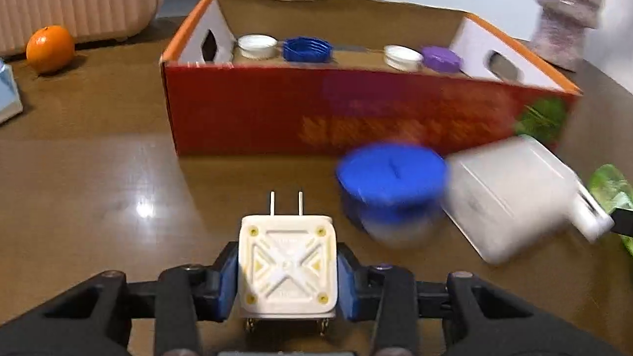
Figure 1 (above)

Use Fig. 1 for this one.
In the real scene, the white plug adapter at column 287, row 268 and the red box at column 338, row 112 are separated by 0.135 m, point to point.
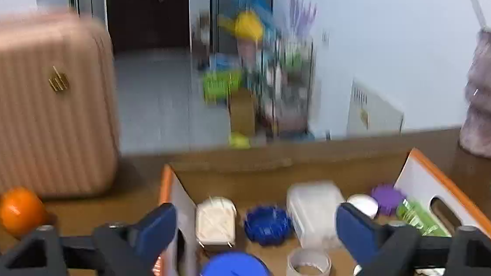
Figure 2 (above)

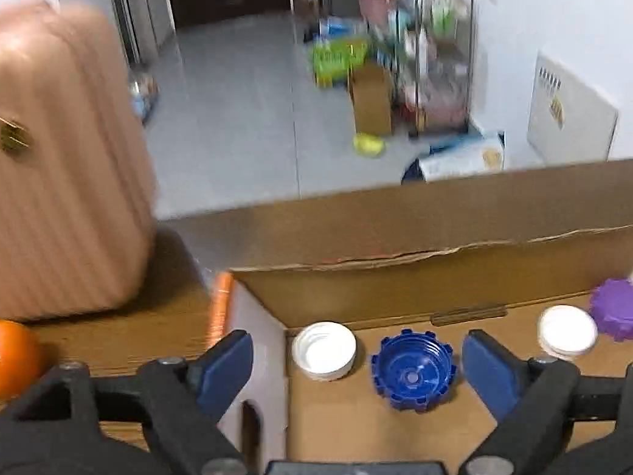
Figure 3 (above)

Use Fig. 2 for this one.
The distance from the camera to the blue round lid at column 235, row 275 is 0.296 m.
